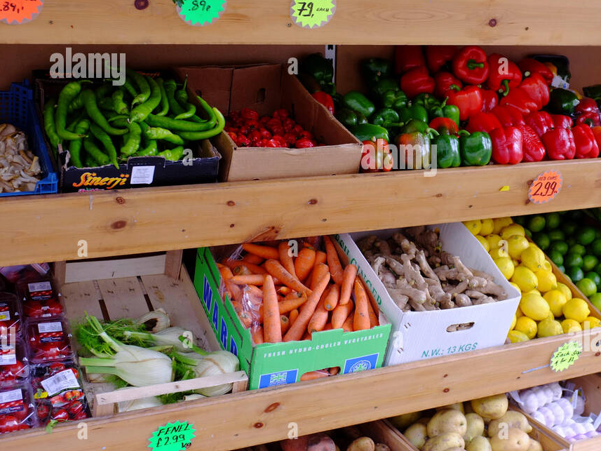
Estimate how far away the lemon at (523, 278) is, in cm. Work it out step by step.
Endpoints: (511, 278), (537, 278)
Actual size ≈ 10.0 cm
Size in pixels = 537 - 511 = 26 px
Focal length ≈ 770 px
Distance from the camera = focal length * actual size / size in pixels = 770 * 10.0 / 26 = 296.2 cm
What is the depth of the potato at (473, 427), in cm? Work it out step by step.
Endpoints: (472, 412), (472, 440)
Actual size ≈ 10.1 cm
Size in pixels = 440 - 412 = 28 px
Distance from the camera = focal length * actual size / size in pixels = 770 * 10.1 / 28 = 277.8 cm
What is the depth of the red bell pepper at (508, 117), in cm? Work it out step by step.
Endpoints: (490, 111), (525, 124)
Actual size ≈ 13.6 cm
Size in pixels = sqrt((525 - 490)^2 + (124 - 111)^2) = 37 px
Distance from the camera = focal length * actual size / size in pixels = 770 * 13.6 / 37 = 283.0 cm
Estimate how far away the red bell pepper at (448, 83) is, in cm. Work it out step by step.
Endpoints: (434, 84), (462, 84)
Actual size ≈ 10.7 cm
Size in pixels = 462 - 434 = 28 px
Distance from the camera = focal length * actual size / size in pixels = 770 * 10.7 / 28 = 294.2 cm
